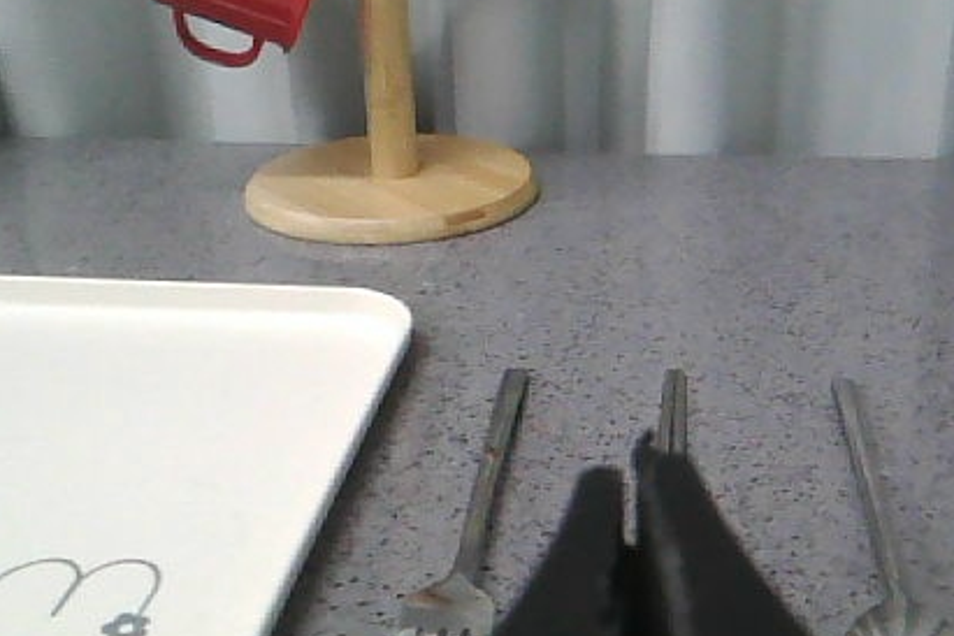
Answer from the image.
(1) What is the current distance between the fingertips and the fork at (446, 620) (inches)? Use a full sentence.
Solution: The gap between the jaw tips and the fork at (446, 620) is about 7.3 inches.
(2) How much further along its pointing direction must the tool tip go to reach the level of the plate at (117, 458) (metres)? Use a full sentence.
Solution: Along the gripper's pointing direction, the plate at (117, 458) lies ahead of the fingertips by 0.222 metres.
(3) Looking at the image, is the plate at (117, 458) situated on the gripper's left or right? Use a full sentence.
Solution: The lateral correction needed for the plate at (117, 458) is to the left.
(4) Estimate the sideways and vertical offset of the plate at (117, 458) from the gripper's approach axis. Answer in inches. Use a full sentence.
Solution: The sideways and vertical offset from the gripper's axis to the plate at (117, 458) is 6.5 inches to the left and 5.0 inches down.
